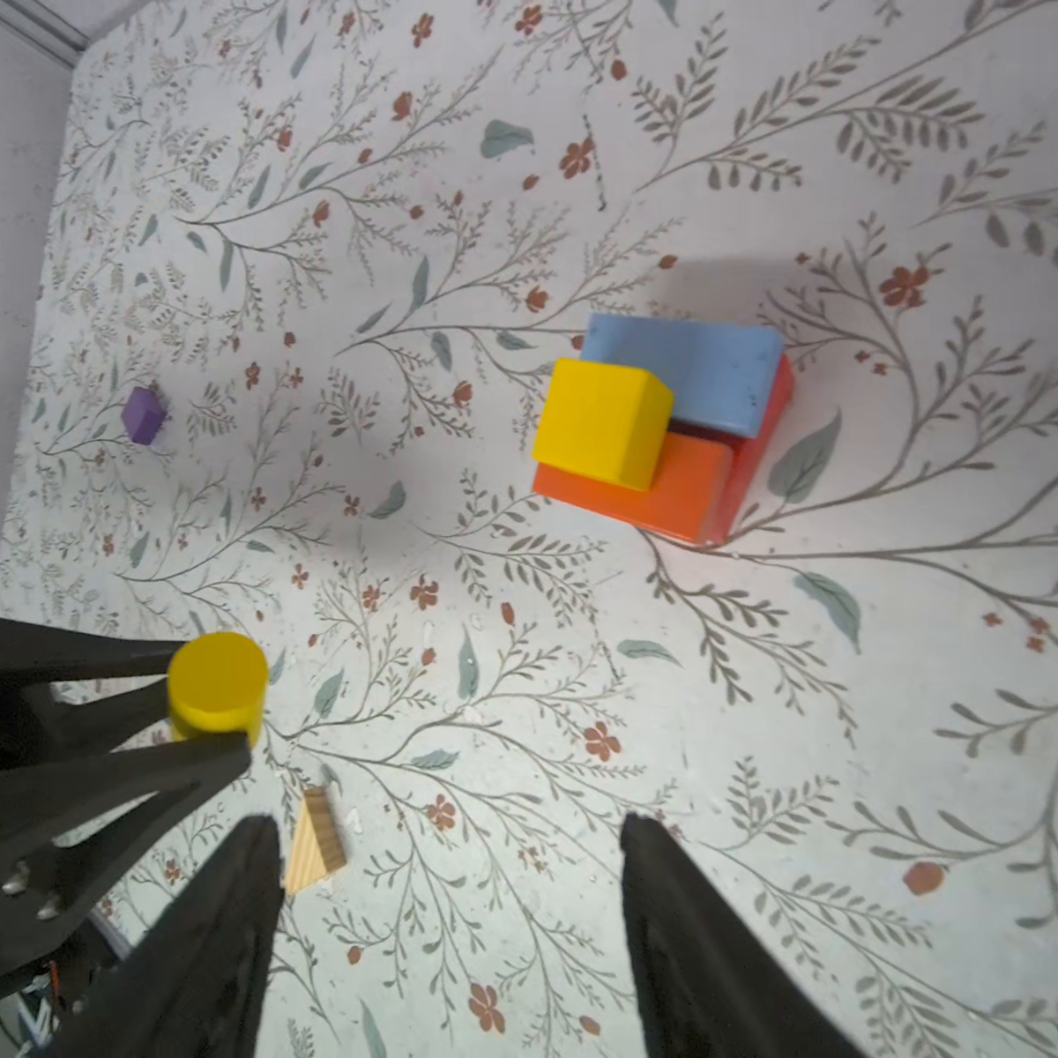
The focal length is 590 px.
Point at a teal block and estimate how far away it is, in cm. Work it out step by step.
Location: (717, 361)
Endpoints: (583, 345), (772, 385)
Apparent size = √((772 − 583)² + (385 − 345)²) = 193 px
Physical size ≈ 6.1 cm
Distance = focal length × physical size ÷ apparent size = 590 × 6.1 ÷ 193 = 18.6 cm
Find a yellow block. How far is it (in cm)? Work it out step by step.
Location: (606, 406)
Endpoints: (545, 404), (664, 436)
Apparent size = √((664 − 545)² + (436 − 404)²) = 123 px
Physical size ≈ 3.7 cm
Distance = focal length × physical size ÷ apparent size = 590 × 3.7 ÷ 123 = 17.7 cm
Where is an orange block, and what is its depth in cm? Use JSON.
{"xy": [676, 509], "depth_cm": 18.4}
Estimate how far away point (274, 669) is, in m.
0.35
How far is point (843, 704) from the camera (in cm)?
19.2
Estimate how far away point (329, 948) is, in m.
0.31
